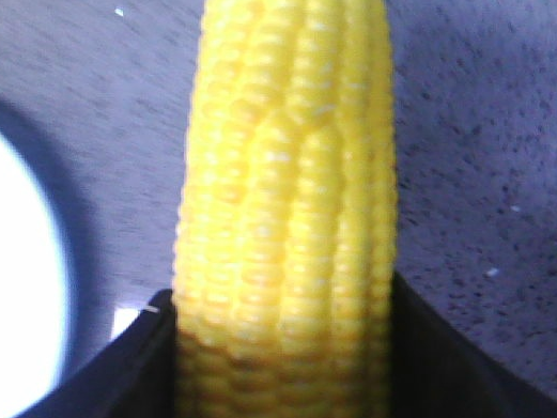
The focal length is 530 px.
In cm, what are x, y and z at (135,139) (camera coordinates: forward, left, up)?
(22.7, 6.2, 3.0)

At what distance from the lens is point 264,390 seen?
8.8cm

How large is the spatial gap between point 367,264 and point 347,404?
0.02 m

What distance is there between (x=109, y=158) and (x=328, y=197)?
16.1cm

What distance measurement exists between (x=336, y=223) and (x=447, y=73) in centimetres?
13.7

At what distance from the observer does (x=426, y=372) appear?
3.28 inches

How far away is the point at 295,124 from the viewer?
91 mm

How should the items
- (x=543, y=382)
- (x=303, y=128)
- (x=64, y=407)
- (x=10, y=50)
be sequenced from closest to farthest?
(x=64, y=407) → (x=303, y=128) → (x=543, y=382) → (x=10, y=50)

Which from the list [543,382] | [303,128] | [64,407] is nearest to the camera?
[64,407]

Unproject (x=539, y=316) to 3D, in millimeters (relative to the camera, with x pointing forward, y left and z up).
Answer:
(193, -93, -38)

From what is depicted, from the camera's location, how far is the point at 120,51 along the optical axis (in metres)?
0.23

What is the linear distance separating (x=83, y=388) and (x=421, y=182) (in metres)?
0.16

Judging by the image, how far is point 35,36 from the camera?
0.24 meters

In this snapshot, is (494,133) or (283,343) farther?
(494,133)

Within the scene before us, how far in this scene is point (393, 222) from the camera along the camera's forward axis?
0.10 m

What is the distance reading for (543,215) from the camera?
0.640 feet

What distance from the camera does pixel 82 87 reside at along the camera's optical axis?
0.763ft

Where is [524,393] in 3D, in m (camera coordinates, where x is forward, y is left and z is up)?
(0.073, -0.033, -0.025)

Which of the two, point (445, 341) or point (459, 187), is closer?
point (445, 341)

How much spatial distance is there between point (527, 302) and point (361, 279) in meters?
0.13

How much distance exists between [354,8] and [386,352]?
6.2 cm

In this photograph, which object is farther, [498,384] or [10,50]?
[10,50]

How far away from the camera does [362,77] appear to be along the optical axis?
97 millimetres
